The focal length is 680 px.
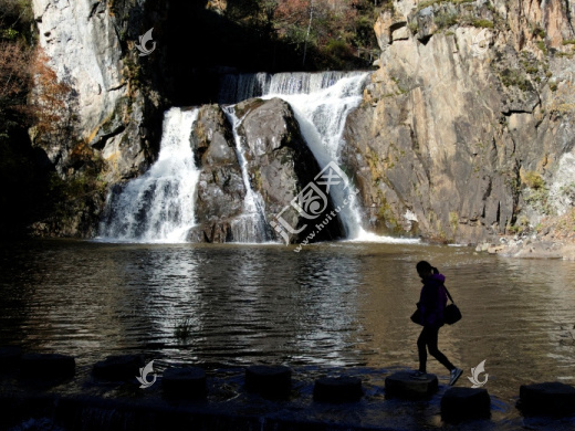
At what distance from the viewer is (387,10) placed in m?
41.0

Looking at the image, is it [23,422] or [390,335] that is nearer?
[23,422]

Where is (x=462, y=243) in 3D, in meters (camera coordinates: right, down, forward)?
(8.99, 1.45, 34.54)

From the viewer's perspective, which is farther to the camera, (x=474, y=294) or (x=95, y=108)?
(x=95, y=108)

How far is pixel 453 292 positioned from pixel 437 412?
11.2 meters

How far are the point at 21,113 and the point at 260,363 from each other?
114 ft

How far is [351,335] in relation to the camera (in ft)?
43.8

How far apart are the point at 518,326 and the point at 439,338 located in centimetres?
208

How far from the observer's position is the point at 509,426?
7460 mm

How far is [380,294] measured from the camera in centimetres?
1846

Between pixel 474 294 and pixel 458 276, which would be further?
pixel 458 276

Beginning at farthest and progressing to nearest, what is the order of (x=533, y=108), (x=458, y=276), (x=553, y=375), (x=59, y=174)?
(x=59, y=174), (x=533, y=108), (x=458, y=276), (x=553, y=375)

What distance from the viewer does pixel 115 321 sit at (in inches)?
583

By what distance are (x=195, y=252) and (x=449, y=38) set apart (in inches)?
701

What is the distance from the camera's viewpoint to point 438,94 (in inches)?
1439

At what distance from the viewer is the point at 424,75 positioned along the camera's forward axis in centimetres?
3735

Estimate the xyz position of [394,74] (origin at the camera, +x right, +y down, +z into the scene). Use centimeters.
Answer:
(617, -814, 3893)

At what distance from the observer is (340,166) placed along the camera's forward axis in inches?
1574

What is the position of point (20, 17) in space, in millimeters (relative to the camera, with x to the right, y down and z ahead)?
(-17028, -12680, 43947)

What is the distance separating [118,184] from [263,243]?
1028cm

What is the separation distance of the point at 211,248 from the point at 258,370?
24.0 meters

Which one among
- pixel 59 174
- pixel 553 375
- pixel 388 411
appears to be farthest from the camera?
pixel 59 174

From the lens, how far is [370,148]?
39634 mm
